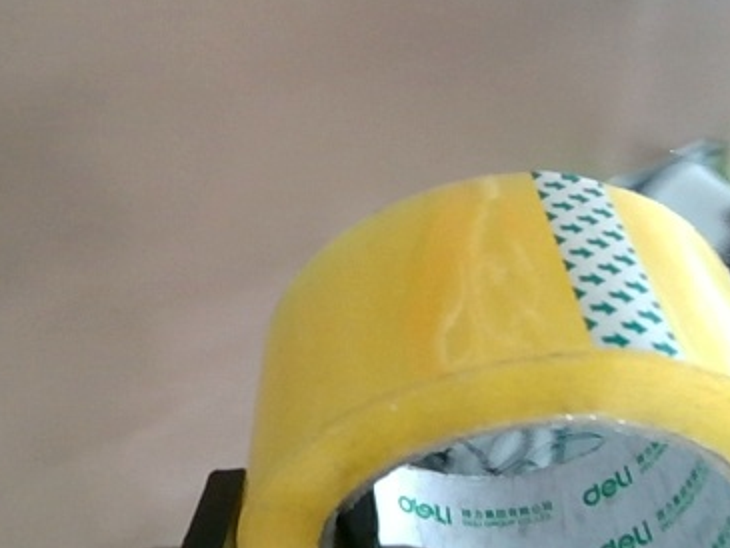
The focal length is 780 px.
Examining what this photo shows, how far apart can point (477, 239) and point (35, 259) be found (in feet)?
1.538

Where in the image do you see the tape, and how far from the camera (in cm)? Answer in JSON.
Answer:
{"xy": [495, 333], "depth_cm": 11.9}

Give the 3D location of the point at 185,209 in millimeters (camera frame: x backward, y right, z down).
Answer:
(-579, -136, -49)

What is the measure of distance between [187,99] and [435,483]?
0.400m

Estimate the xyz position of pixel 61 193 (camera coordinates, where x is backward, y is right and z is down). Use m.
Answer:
(-0.518, -0.207, -0.055)

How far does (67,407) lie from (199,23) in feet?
1.055

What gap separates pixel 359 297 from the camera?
13.9cm

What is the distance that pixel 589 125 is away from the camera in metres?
0.785

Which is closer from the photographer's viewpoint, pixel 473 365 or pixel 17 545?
pixel 473 365

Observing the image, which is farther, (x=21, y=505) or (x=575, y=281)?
(x=21, y=505)

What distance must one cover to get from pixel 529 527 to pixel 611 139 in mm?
690

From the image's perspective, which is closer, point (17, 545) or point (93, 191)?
point (93, 191)

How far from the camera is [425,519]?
19.5 centimetres

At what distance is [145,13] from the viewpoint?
1.584 ft

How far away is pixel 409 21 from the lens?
1.962ft

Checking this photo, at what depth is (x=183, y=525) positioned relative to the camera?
30.34 inches

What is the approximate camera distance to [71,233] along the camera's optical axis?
21.16 inches

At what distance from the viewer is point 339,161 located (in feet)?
2.082
